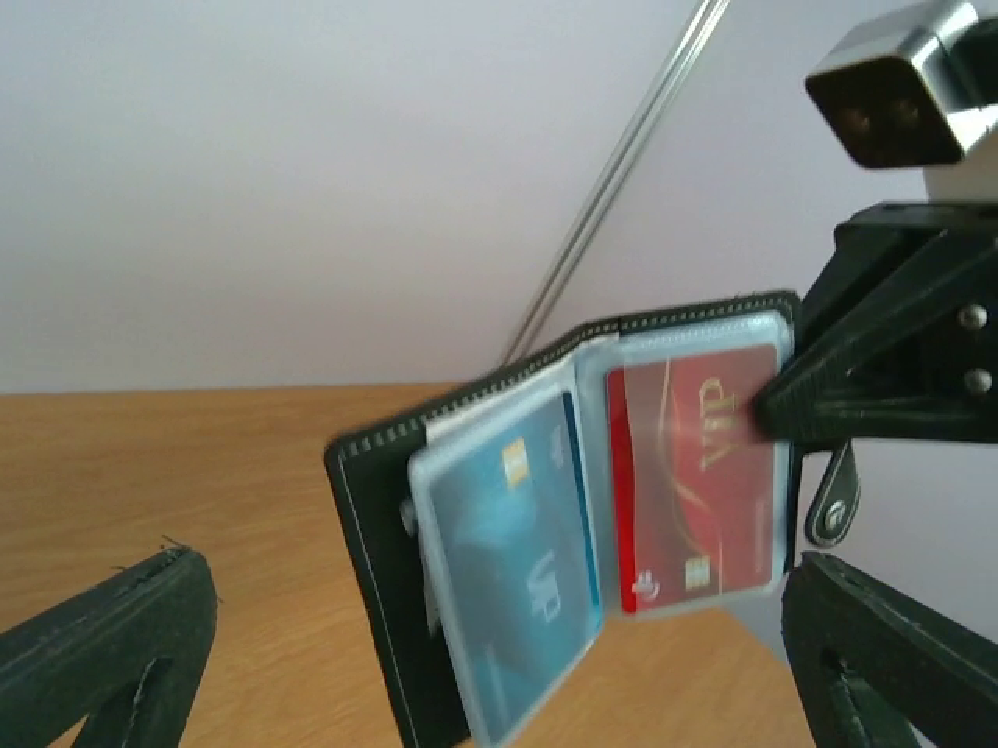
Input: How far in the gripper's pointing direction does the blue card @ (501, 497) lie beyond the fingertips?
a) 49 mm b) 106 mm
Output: a
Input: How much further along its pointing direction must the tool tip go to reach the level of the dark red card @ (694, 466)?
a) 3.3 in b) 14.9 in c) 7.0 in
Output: a
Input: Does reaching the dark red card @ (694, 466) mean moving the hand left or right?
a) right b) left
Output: a
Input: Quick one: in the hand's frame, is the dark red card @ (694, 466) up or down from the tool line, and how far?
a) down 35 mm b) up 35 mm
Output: a
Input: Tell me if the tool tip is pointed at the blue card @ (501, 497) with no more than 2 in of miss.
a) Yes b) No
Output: a
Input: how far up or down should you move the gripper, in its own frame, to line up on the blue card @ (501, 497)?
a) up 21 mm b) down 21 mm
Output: b
